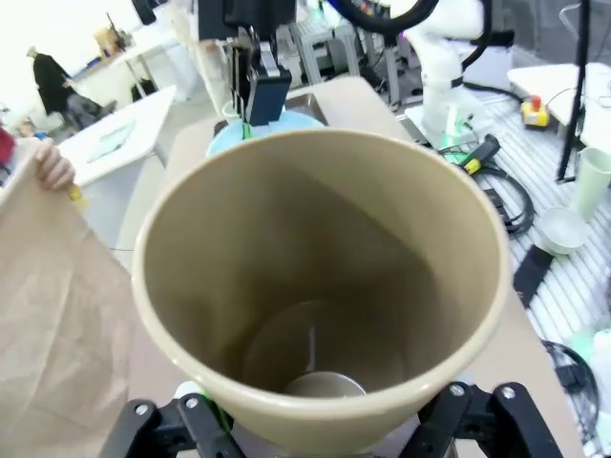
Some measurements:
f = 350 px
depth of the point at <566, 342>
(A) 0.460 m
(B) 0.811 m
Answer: (A)
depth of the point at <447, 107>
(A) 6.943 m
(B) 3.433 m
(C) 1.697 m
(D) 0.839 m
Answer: (D)
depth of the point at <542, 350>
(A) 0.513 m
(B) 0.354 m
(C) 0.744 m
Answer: (B)
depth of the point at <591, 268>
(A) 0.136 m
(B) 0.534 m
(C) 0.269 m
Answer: (B)
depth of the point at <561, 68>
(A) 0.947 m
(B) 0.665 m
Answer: (A)
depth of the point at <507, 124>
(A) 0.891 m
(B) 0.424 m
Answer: (A)
